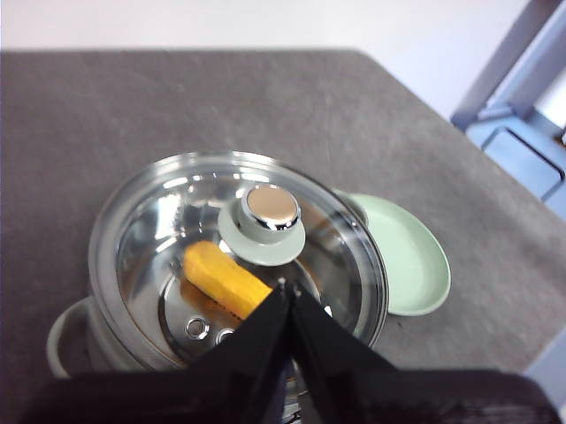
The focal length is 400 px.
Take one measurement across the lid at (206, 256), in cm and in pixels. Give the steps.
True size ≈ 23.9 cm
Opposite edges: (90, 271), (370, 237)
Size in the image = √((370 − 90)² + (271 − 237)²) = 282 px
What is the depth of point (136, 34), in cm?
73.3
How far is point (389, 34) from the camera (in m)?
1.08
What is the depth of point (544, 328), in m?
0.58
